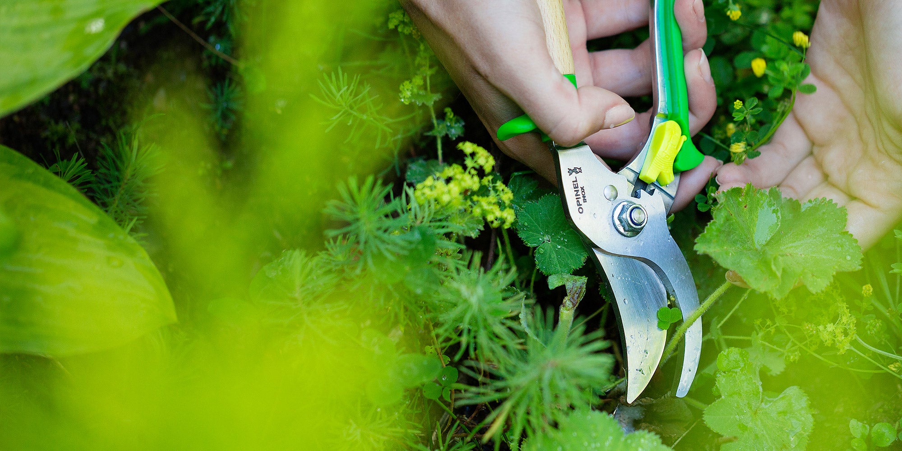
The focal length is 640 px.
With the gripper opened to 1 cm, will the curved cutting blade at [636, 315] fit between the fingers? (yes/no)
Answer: no
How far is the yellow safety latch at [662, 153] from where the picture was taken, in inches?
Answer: approx. 11.4 in
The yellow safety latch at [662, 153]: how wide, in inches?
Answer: approx. 0.5 in
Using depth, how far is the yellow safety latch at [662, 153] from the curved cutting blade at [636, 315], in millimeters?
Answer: approx. 74 mm
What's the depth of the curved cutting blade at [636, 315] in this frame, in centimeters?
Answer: approx. 28.1 cm
